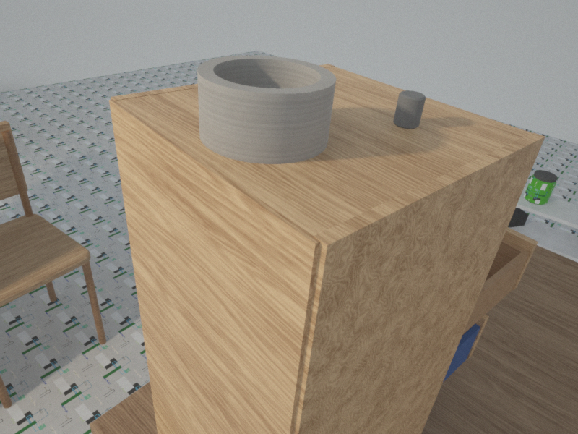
### Need depth of the cylinder near (409,109) from the camera. [inches]
14.3 inches

### i need the depth for pixel (92,256)
[inches]
90.4 inches

### Quick one: pixel (467,371) or pixel (372,249), which is farther out from the camera?
Pixel (467,371)

### Could you estimate how far pixel (342,400) is from the camera, in inches?
13.5 inches

### How far is pixel (454,367) from me, looking through this camera, in inches?
25.9 inches

### the depth at pixel (163,433), in inches?
24.3 inches

### What depth does the camera see pixel (266,190) at, in inches?
10.5 inches

